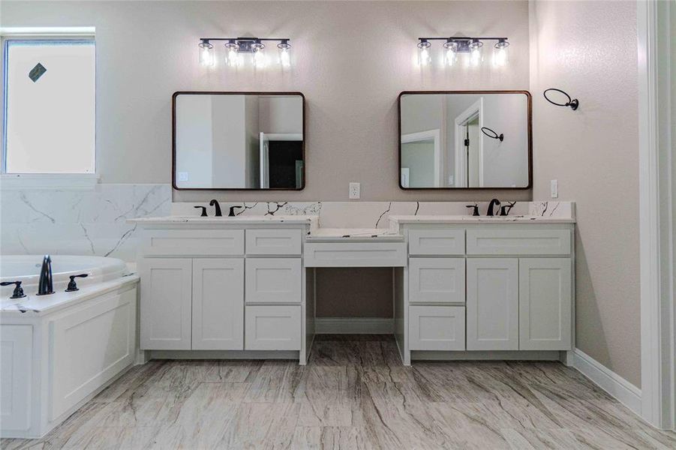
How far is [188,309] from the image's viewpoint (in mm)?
2318

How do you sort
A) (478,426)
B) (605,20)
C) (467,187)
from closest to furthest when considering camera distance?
(478,426) → (605,20) → (467,187)

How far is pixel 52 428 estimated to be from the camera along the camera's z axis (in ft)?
5.35

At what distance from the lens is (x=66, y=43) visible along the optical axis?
302 centimetres

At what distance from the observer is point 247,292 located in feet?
7.57

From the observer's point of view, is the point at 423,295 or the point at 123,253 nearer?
the point at 423,295

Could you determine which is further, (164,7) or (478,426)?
(164,7)

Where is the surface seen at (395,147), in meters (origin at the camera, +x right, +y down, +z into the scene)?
(0.42, -0.57, 2.89)

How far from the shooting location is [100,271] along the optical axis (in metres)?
2.15

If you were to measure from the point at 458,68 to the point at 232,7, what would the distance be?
1.71 meters

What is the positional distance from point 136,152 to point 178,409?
75.2 inches

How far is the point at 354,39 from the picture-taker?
114 inches

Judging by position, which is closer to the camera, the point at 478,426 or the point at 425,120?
the point at 478,426

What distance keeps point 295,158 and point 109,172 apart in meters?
1.37

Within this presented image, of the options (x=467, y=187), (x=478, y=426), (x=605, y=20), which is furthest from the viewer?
(x=467, y=187)

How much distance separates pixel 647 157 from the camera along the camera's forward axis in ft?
5.47

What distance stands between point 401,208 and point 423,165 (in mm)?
348

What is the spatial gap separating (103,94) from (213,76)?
2.66ft

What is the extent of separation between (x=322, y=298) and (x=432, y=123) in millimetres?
1510

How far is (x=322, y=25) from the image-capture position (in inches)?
114

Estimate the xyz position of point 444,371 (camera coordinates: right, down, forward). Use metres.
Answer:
(0.60, 0.83, 2.23)

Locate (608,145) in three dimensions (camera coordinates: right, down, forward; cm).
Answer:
(135, -39, 196)

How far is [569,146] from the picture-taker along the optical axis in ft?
7.62
